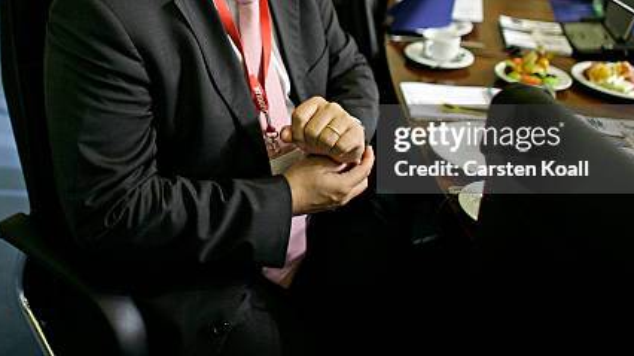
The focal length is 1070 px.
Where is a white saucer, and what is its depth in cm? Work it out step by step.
Pixel: (438, 64)
Endpoints: (405, 52), (474, 61)
Apparent size = √((474 − 405)² + (61 − 52)²) = 70 px
Actual size ≈ 12.9 cm
Distance from the camera = focal length × actual size ÷ apparent size = 1070 × 12.9 ÷ 70 = 197.2 cm
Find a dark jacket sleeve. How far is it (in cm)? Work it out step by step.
Pixel: (128, 157)
Endpoints: (48, 29), (226, 261)
Apparent size = √((226 − 48)² + (261 − 29)²) = 292 px
Actual size ≈ 38.8 cm
Distance from the camera = focal length × actual size ÷ apparent size = 1070 × 38.8 ÷ 292 = 142.2 cm
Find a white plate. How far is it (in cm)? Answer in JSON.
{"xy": [618, 94], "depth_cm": 184.1}
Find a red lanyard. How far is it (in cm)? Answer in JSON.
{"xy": [234, 32], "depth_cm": 157.1}
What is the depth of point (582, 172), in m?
1.130
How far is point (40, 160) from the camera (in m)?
1.544
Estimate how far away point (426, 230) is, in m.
1.845
